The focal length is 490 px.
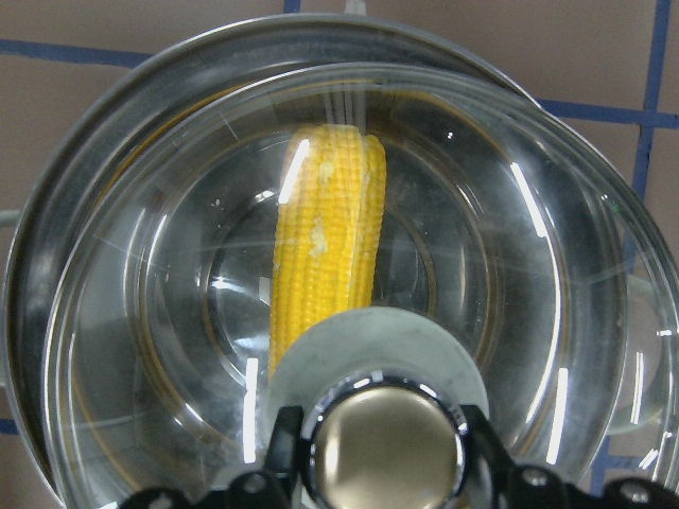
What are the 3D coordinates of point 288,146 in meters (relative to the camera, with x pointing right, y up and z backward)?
(-0.025, 0.050, -0.228)

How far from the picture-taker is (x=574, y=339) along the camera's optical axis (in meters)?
0.212

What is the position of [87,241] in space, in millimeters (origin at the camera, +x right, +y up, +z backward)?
(-94, 5, -183)

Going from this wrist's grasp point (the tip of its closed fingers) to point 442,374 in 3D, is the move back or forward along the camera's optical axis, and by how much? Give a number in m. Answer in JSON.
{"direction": "back", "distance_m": 0.018}

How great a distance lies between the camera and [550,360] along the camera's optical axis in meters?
0.221

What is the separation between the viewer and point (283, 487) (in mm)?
115

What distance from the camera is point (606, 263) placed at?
19.9 cm

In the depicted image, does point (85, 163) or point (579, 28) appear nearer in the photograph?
point (85, 163)

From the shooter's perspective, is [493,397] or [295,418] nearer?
[295,418]

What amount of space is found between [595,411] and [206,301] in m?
0.187

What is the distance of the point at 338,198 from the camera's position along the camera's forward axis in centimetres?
22.1

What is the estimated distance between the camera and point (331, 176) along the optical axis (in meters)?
0.220

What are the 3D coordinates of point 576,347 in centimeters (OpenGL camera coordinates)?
(10.1, -4.0, -21.2)

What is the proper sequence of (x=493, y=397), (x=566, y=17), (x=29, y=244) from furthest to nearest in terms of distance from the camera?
(x=566, y=17)
(x=493, y=397)
(x=29, y=244)

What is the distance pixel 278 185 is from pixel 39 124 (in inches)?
6.80

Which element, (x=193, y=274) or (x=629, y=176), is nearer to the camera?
(x=193, y=274)

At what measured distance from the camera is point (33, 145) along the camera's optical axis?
30.1 cm

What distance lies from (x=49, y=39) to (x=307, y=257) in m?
0.219

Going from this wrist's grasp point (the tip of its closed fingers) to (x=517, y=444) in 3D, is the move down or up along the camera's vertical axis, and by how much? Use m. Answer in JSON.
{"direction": "down", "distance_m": 0.029}

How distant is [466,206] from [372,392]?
5.70 inches

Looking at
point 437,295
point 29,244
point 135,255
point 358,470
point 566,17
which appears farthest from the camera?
point 566,17

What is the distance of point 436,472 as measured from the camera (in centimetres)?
12.2

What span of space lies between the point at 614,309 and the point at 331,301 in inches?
4.68

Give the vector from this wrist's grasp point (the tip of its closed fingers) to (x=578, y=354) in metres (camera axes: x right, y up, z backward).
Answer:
(0.090, 0.015, -0.052)

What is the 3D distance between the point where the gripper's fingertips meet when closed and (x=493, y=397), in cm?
10.3

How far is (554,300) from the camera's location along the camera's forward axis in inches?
8.62

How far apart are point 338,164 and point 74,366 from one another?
134 mm
